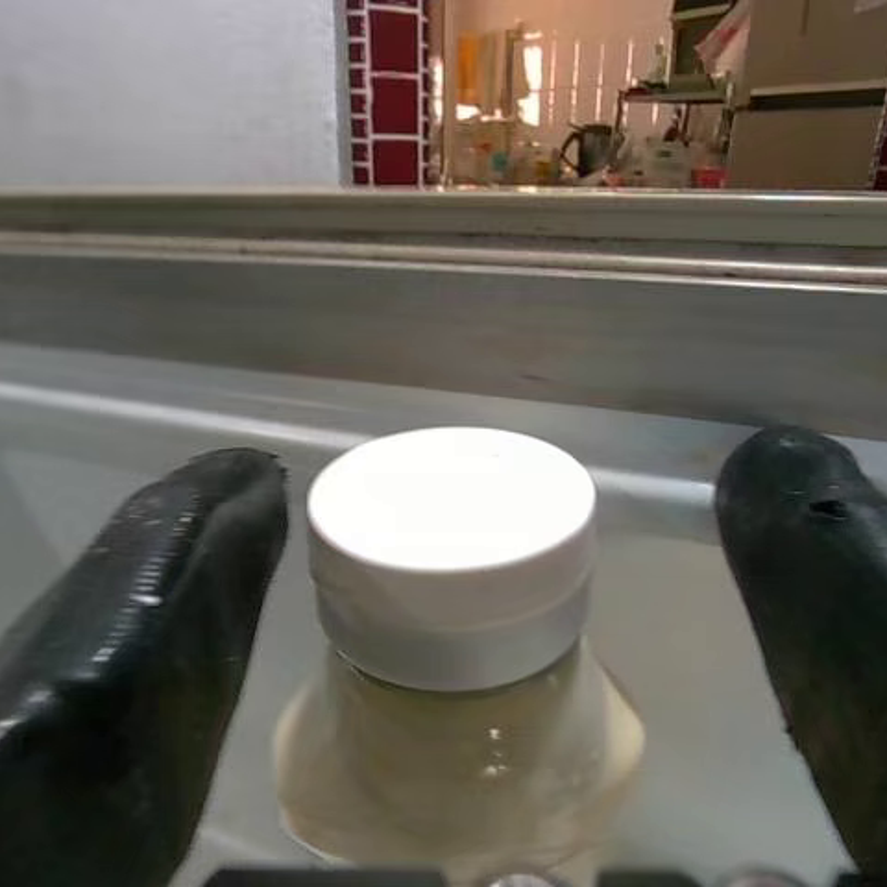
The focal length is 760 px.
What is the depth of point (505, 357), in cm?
12.8
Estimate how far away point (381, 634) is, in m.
0.08
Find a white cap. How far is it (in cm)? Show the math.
Position in the image: (451, 534)
Endpoints: (310, 564), (593, 554)
Span in pixels = √((593 - 310)² + (564 - 554)²) = 283 px
True span ≈ 3.2 cm
Distance from the camera = focal length × true span / span in pixels = 760 × 3.2 / 283 = 8.6 cm
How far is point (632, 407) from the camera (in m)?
0.12
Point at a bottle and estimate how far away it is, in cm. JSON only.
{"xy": [464, 740], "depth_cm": 8.4}
